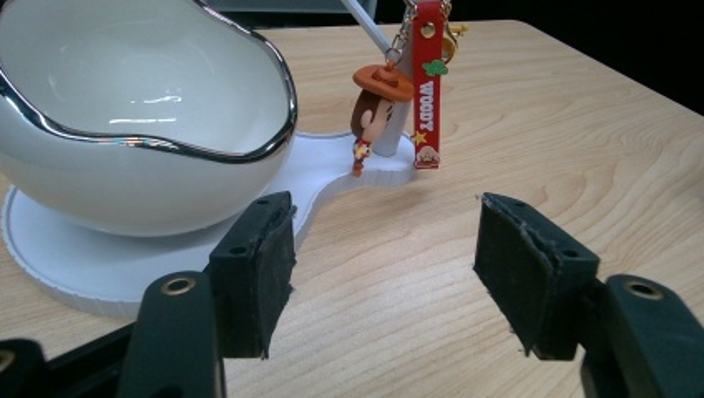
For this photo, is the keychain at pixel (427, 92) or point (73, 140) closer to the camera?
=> point (73, 140)
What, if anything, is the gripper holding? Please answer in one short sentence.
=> The gripper is not holding anything.
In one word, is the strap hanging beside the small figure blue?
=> No
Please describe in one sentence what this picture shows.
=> A robot gripper with two dark jaws is open above a wooden table, near a glossy white bowl with a silver rim on a white base and a hanging keychain with a figure in a brown hat.
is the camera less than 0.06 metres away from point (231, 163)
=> Nope
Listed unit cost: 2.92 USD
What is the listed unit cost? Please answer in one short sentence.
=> The listed unit cost is 2.92 USD.
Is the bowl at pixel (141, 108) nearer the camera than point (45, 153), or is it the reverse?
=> point (45, 153)
